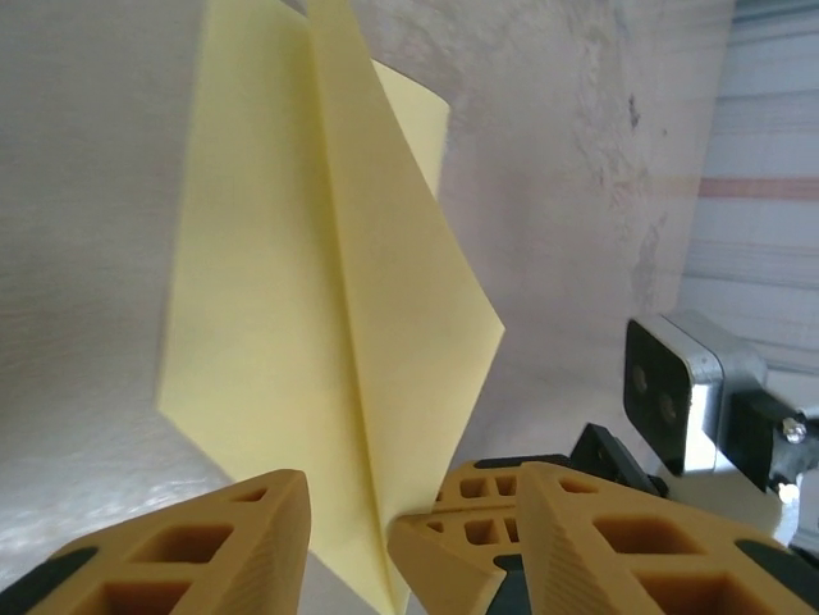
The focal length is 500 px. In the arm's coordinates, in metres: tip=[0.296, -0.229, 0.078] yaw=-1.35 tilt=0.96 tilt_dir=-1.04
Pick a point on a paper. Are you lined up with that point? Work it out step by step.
Paper: pixel (334, 332)
Going straight down, the gripper lands at: (218, 406)
Error right in the image ~ 0.042 m
Error up in the image ~ 0.012 m
Image right, in the arm's axes = (cos(yaw), sin(yaw)) = (cos(-1.35), sin(-1.35)) = (0.219, -0.976)
Image up, in the arm's axes = (-sin(yaw), cos(yaw)) = (0.976, 0.219)
Move = error right * image right + error up * image up = 0.042 * (0.219, -0.976) + 0.012 * (0.976, 0.219) = (0.021, -0.038) m
Target = tip + move = (0.296, -0.229) + (0.021, -0.038) = (0.317, -0.267) m
Length of the move = sqrt(0.021**2 + (-0.038)**2) = 0.043 m
Lined up (within 0.02 m)? 0.043 >= 0.02, so no
